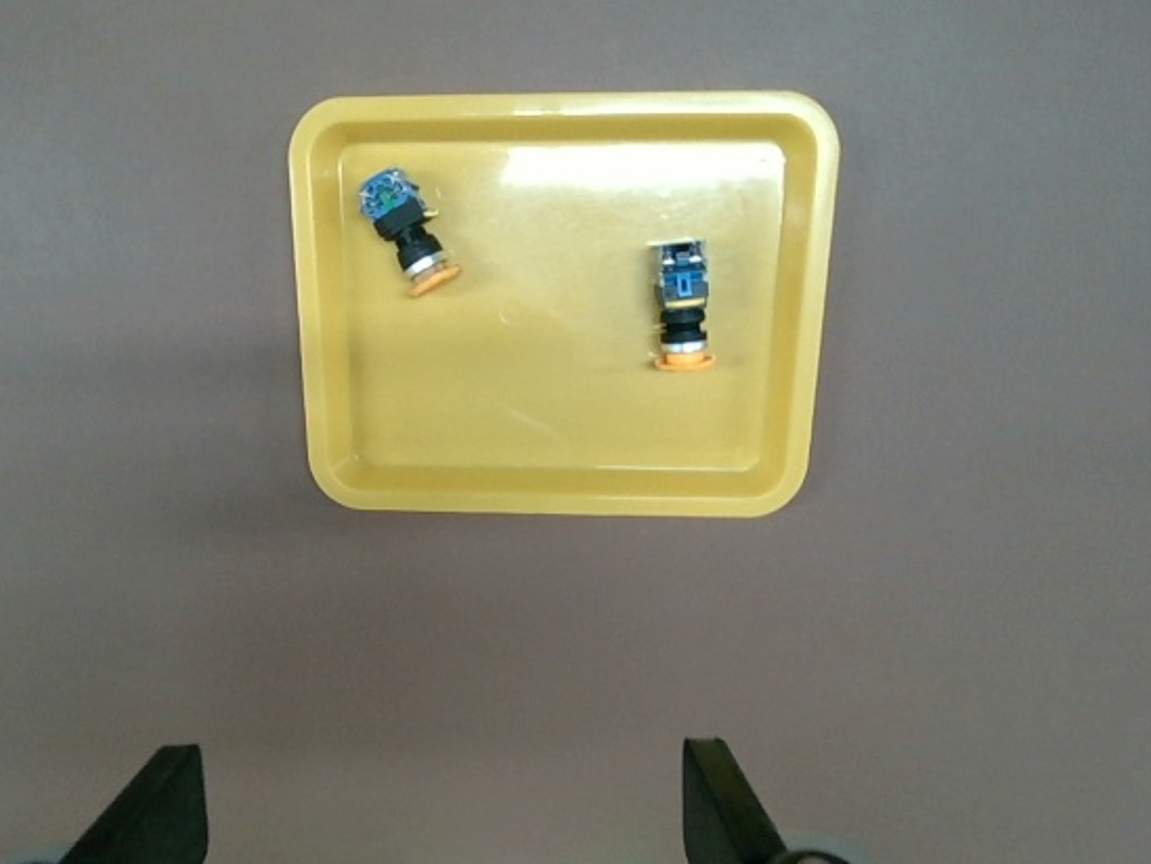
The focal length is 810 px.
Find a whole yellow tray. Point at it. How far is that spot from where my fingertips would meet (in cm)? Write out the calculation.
Where the fingertips would meet: at (444, 756), depth ≈ 16.4 cm
Whole yellow tray: at (556, 487), depth ≈ 55.2 cm
Ahead = object depth - fingertip depth = 55.2 - 16.4 = 38.8 cm
Right of the fingertips ≈ 5.1 cm
Down from the fingertips ≈ -4.1 cm
Total distance = sqrt(ahead^2 + right^2 + down^2) = sqrt(38.8^2 + 5.1^2 + (-4.1)^2) = 39.3 cm
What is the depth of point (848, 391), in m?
0.537
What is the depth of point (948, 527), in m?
0.556
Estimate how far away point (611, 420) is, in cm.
55.6
